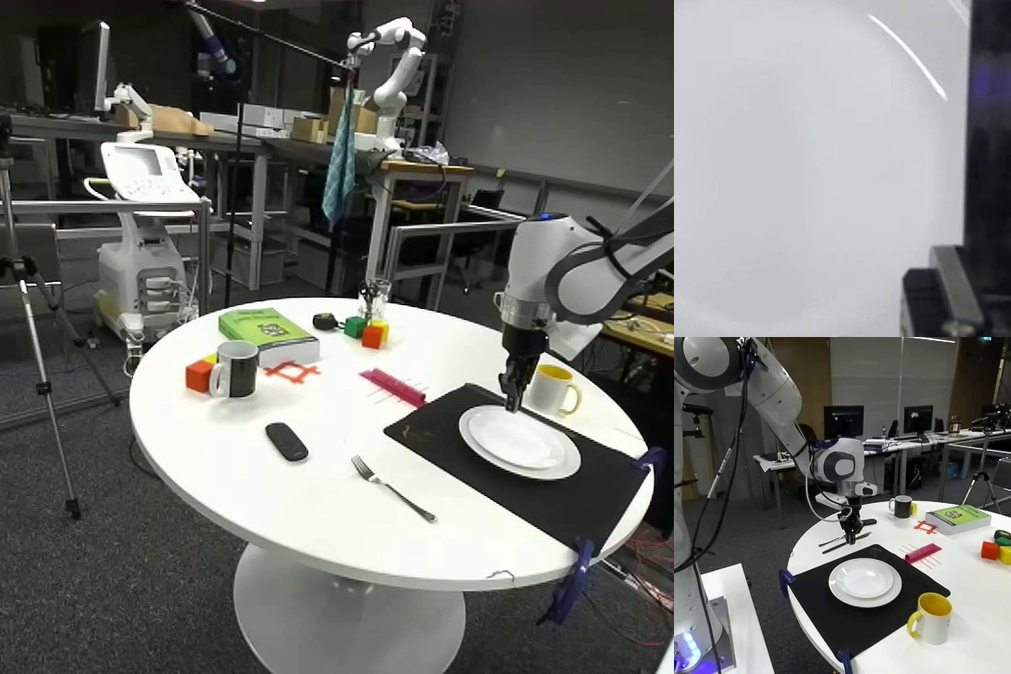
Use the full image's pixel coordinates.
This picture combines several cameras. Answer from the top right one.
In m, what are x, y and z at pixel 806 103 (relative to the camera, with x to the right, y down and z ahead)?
(-0.013, -0.023, 0.290)

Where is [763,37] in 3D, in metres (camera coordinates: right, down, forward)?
(-0.027, -0.045, 0.285)

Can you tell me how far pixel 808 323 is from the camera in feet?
1.009

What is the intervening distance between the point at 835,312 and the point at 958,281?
15.9cm

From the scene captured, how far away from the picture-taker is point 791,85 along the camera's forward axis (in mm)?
288

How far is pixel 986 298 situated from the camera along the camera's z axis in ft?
0.509

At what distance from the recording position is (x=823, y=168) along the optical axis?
0.294 meters

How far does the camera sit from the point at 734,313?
12.20 inches

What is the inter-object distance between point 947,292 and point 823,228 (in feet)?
0.502

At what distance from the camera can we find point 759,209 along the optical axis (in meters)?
0.301

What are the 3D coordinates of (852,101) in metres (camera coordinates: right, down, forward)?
(0.004, -0.024, 0.287)

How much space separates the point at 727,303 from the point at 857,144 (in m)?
0.081

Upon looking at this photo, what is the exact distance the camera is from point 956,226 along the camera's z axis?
0.291 m

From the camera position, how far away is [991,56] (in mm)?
153

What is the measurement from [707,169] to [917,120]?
0.080 metres

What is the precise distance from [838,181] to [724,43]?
0.063 meters

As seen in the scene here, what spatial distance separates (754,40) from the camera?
11.21 inches
